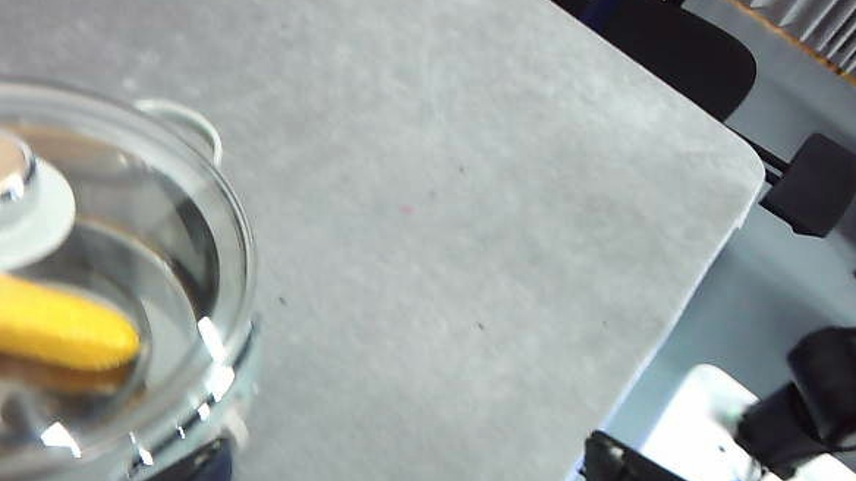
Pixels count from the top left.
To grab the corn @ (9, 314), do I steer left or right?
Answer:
Left
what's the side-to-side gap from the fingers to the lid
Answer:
Left by 7.4 in
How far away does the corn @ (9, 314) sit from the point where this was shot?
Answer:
12.3 in
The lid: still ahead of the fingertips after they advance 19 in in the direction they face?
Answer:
No
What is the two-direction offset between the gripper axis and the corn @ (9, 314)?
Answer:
Left by 7.3 in, then down by 1.4 in
